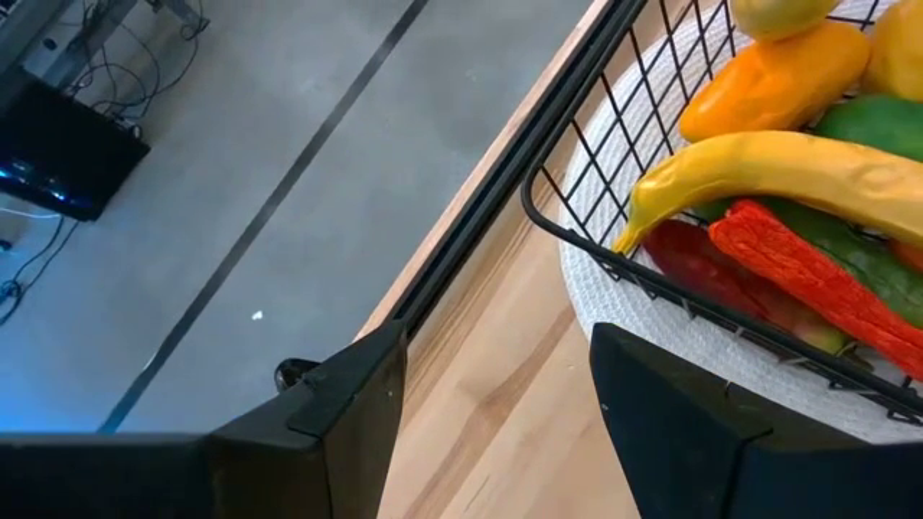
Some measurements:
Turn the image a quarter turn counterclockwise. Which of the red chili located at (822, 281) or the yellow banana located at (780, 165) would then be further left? The yellow banana.
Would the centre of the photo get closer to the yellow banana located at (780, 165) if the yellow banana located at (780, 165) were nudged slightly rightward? No.
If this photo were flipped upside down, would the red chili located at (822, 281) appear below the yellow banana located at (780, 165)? No.
